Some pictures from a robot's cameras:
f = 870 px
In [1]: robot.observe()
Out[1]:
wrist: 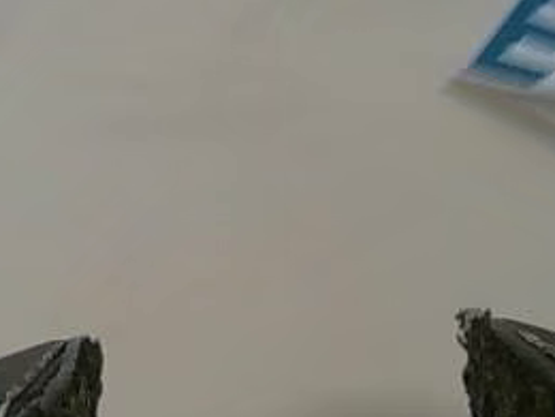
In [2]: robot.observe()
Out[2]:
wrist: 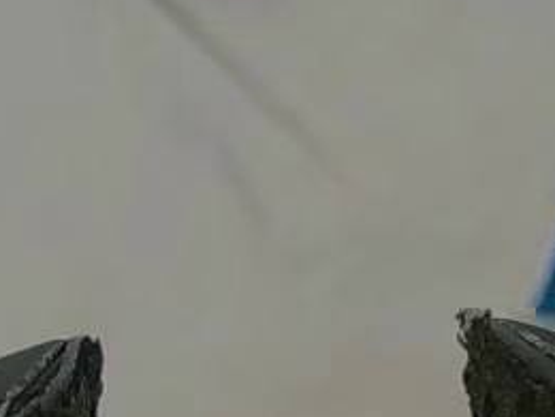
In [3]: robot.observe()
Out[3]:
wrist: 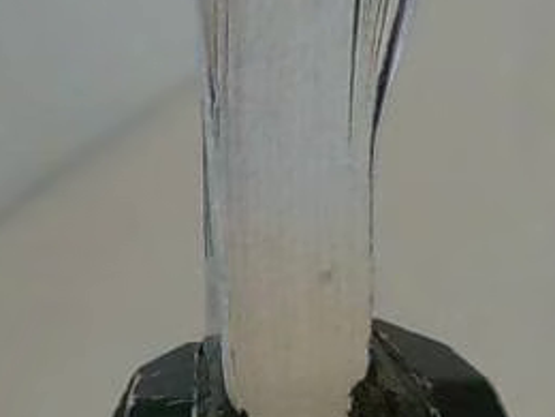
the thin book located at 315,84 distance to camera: 8.5cm.
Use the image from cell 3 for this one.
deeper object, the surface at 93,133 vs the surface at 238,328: The surface at 93,133.
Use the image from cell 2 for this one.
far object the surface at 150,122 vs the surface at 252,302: The surface at 150,122.
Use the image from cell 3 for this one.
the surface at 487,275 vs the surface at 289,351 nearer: The surface at 289,351.
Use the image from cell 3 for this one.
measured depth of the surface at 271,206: 8.3cm.
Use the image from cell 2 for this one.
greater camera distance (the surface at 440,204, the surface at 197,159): The surface at 197,159.
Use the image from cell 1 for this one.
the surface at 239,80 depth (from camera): 31.7cm.
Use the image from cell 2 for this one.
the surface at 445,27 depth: 40.9cm.
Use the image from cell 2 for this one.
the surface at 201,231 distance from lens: 40.1cm.
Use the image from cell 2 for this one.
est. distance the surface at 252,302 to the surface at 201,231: 5.0cm.
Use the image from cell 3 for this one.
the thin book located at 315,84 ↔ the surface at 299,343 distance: 2.4cm.
